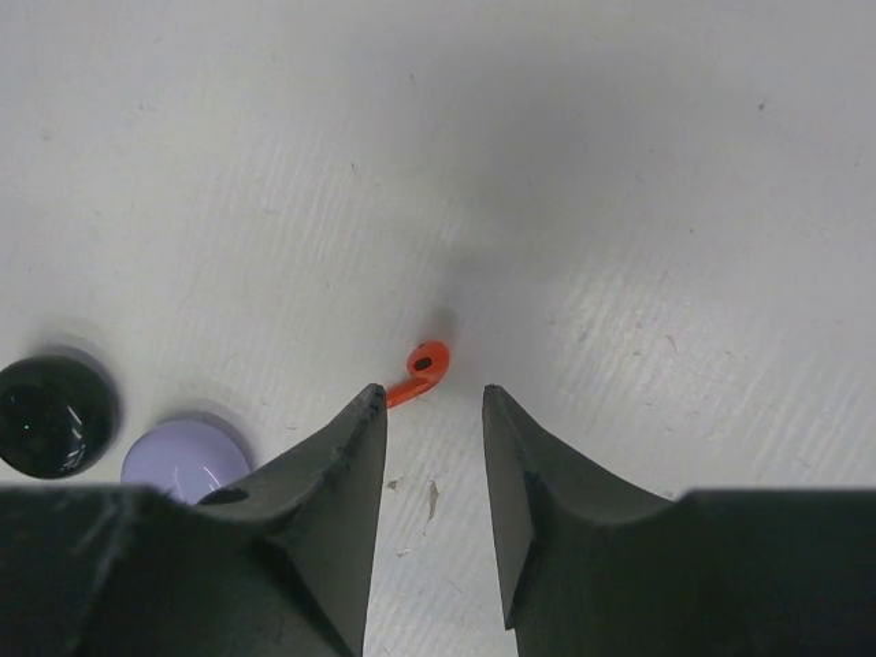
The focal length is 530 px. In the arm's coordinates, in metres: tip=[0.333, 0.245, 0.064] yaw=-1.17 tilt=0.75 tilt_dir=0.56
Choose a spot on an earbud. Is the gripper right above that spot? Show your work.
Earbud: at (430, 359)
Spot straight below the gripper: (452, 364)
Gap right in the picture ≈ -0.008 m
Gap up in the picture ≈ 0.002 m
Picture right, in the arm's axes = (cos(yaw), sin(yaw)) = (cos(-1.17), sin(-1.17)) = (0.390, -0.921)
Picture up, in the arm's axes = (-sin(yaw), cos(yaw)) = (0.921, 0.390)
Move = gap right * picture right + gap up * picture up = -0.008 * (0.390, -0.921) + 0.002 * (0.921, 0.390) = (-0.001, 0.008) m
Goal = tip + move = (0.333, 0.245) + (-0.001, 0.008) = (0.332, 0.253) m
Distance to move = sqrt((-0.001)^2 + 0.008^2) = 0.008 m
Lined up (within 0.02 m)? 0.008 < 0.02, so yes
